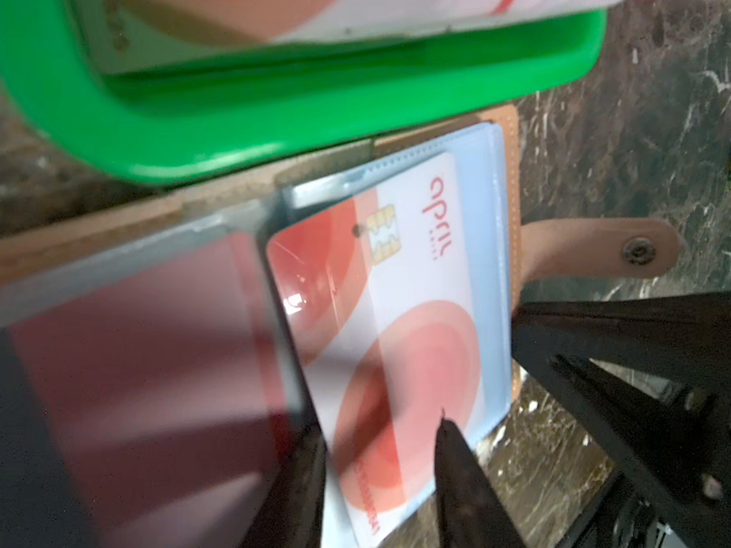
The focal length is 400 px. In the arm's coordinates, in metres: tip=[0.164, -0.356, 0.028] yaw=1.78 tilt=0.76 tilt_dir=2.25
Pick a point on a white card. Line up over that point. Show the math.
White card: at (411, 314)
Spot straight below the gripper: (364, 432)
Error right in the picture ~ 0.014 m
Error up in the picture ~ 0.026 m
Picture right, in the arm's axes = (cos(yaw), sin(yaw)) = (cos(1.78), sin(1.78)) = (-0.208, 0.978)
Picture up, in the arm's axes = (-sin(yaw), cos(yaw)) = (-0.978, -0.208)
Move = error right * picture right + error up * picture up = 0.014 * (-0.208, 0.978) + 0.026 * (-0.978, -0.208) = (-0.028, 0.008) m
Goal = tip + move = (0.164, -0.356) + (-0.028, 0.008) = (0.136, -0.348) m
Length of the move = sqrt((-0.028)**2 + 0.008**2) = 0.029 m
Already lined up (within 0.02 m)? 0.029 >= 0.02, so no
